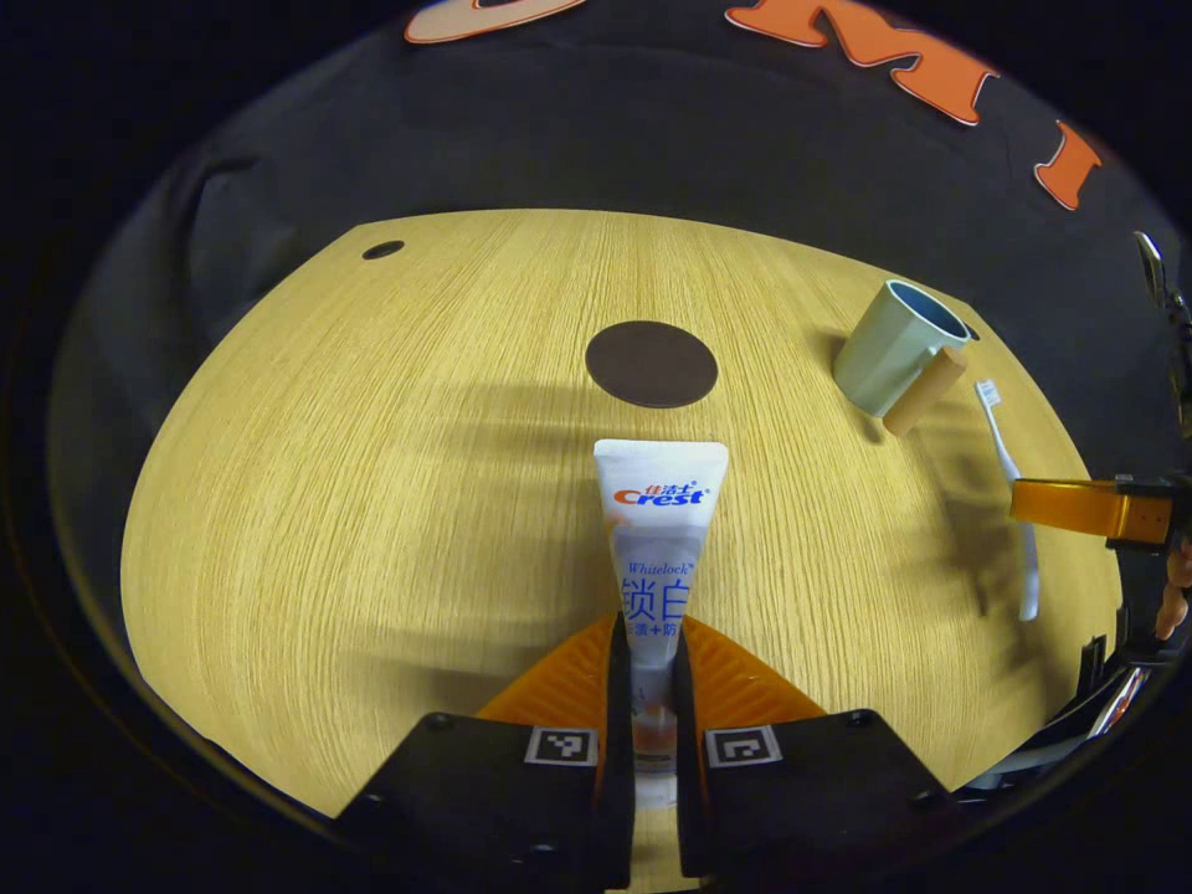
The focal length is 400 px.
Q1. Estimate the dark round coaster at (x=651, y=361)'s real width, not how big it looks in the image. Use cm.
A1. 9.9 cm

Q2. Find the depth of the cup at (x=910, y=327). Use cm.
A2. 22.4 cm

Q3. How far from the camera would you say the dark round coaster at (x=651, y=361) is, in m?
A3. 0.289 m

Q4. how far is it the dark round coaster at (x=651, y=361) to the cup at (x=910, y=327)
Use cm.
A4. 19.8 cm

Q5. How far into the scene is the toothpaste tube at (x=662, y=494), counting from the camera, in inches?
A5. 5.4 in

